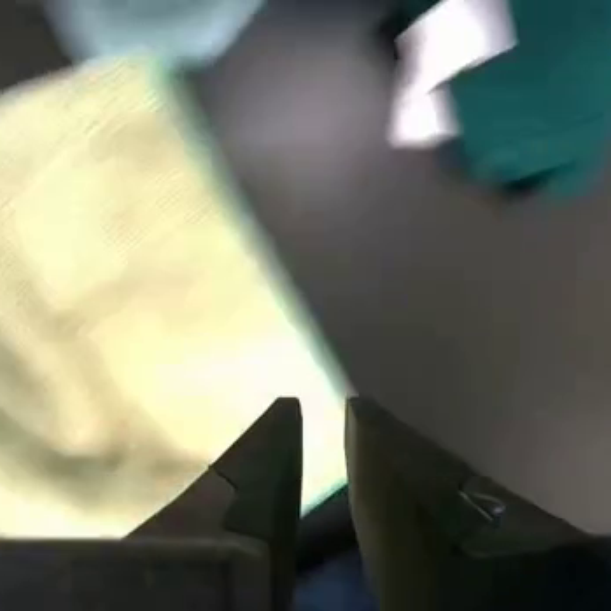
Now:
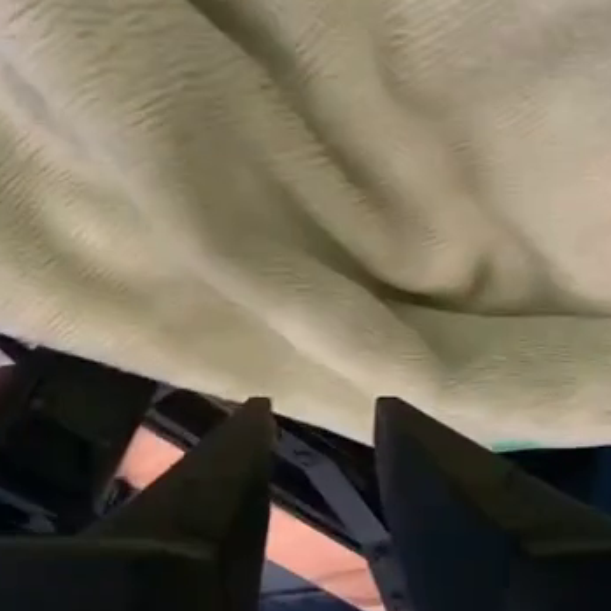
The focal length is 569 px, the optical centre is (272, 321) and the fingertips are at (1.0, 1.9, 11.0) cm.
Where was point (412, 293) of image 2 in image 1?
[65, 457]
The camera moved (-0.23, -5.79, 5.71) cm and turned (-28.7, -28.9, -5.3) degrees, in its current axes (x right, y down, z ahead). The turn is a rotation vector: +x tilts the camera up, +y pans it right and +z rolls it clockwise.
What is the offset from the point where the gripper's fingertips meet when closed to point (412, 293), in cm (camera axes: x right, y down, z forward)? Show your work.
In image 1: (65, 457)
Lens distortion: small
With the camera's turn undone = (65, 457) rotated by (28.7, 28.9, 5.3) degrees = (368, 155)
Disparity in y = 155 − 293 = -138 px
Pixels from centre = 155 − 321 = -166 px
Depth = (focal length × move down − pixels from centre × move ahead) / disparity = (569 × (-5.79) − (-166) × 5.71) / (-138) = (-3294.51 − (-947.86)) / (-138) = -2346.65 / (-138) = 17.0 cm
Right of the camera = (x − centre x) × depth / focal length = (412 − 272) × 17.0 / 569 = 4.2 cm
Down from the camera = (y − centre y) × depth / focal length = (293 − 321) × 17.0 / 569 = -0.8 cm
Offset = (right, down, depth) − fingertips = (4.2, -0.8, 17.0) − (1.0, 1.9, 11.0) = (3.2, -2.7, 6.0) cm
Between the fingers? no
